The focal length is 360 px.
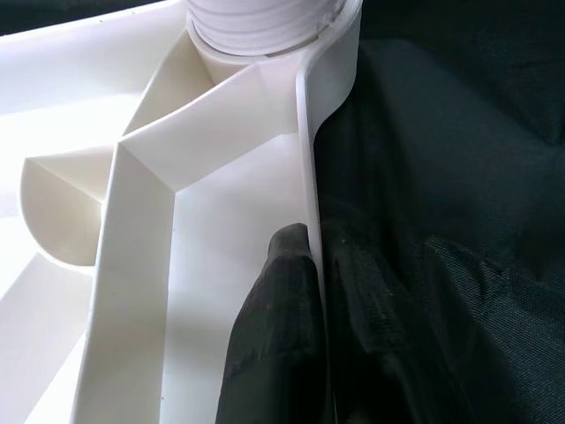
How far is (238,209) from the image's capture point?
0.14m

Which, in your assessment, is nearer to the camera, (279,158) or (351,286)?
(351,286)

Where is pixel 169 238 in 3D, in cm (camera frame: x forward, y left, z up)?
(13.8, 4.5, -1.0)

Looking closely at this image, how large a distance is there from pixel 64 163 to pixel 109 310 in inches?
2.83

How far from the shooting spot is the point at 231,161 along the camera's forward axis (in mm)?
144

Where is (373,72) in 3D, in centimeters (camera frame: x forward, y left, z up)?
(14.6, -3.6, 5.6)

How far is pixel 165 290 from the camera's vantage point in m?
0.13

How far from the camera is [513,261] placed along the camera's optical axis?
105 millimetres

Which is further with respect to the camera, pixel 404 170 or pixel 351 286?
pixel 404 170

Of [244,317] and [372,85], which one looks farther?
[372,85]

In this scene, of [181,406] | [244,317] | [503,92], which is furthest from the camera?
[503,92]

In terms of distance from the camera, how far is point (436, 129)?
0.423ft

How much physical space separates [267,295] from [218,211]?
0.08 metres

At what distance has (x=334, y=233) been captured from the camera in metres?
0.08

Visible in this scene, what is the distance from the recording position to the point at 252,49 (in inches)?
4.35

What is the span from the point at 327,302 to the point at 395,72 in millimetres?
110

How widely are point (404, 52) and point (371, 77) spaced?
1.8 centimetres

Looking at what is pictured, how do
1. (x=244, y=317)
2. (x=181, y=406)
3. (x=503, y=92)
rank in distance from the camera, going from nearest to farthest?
(x=244, y=317)
(x=181, y=406)
(x=503, y=92)

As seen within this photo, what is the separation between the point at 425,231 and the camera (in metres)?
0.11

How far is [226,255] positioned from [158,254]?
0.081 feet

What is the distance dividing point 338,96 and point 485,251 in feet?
0.23

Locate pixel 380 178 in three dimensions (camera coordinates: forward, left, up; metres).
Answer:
(0.126, -0.033, 0.012)

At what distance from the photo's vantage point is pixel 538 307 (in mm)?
98
